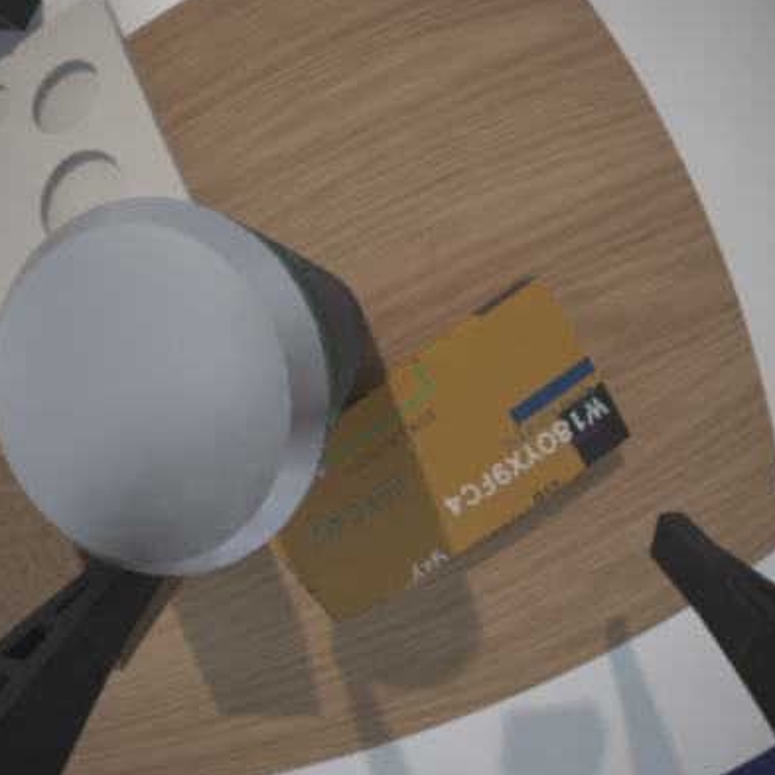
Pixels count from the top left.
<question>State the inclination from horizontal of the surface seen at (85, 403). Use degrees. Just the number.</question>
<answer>0</answer>
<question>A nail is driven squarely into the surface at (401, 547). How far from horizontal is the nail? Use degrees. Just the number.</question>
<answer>90</answer>
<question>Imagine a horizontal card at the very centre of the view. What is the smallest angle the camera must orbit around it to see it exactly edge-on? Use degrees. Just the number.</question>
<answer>81</answer>
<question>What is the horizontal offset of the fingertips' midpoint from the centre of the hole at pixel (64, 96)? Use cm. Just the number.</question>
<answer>20.2</answer>
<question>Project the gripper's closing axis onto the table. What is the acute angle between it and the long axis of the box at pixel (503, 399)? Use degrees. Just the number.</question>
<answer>36</answer>
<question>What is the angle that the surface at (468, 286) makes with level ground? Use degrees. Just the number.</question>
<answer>0</answer>
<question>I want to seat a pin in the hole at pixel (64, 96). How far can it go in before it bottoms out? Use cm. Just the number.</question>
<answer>0.6</answer>
